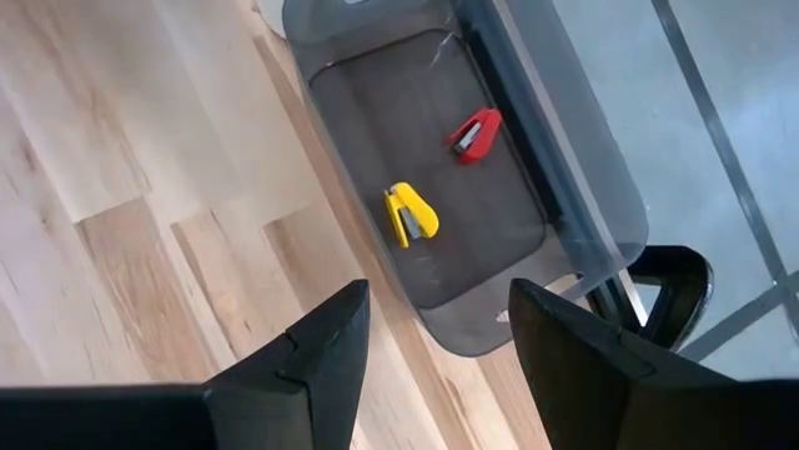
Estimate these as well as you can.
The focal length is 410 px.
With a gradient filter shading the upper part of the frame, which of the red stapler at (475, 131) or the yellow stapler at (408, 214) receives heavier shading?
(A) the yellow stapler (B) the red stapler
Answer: B
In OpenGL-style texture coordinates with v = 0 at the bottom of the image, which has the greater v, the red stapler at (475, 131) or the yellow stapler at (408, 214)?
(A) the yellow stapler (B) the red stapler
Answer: B
